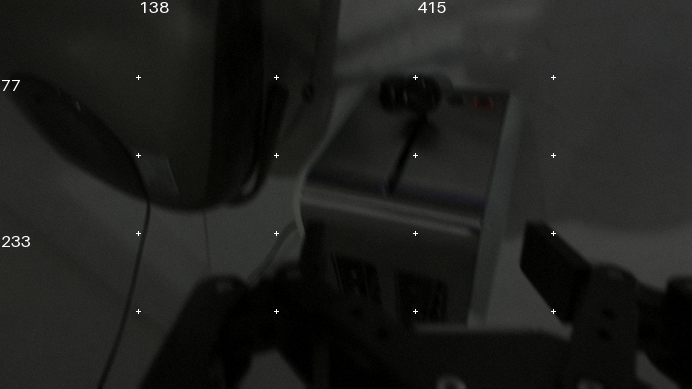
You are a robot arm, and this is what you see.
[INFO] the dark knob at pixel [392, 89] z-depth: 13.7 in
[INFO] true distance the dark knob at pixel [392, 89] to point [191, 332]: 11.6 in
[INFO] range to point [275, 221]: 26.3 in
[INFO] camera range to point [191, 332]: 3.6 in
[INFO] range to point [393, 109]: 13.7 in
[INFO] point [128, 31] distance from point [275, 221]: 18.1 in
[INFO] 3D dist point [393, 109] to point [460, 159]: 3.5 in
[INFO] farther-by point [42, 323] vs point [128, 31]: 16.6 in
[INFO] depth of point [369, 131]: 13.0 in
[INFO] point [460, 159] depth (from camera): 11.4 in
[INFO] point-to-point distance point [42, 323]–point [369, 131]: 26.2 in
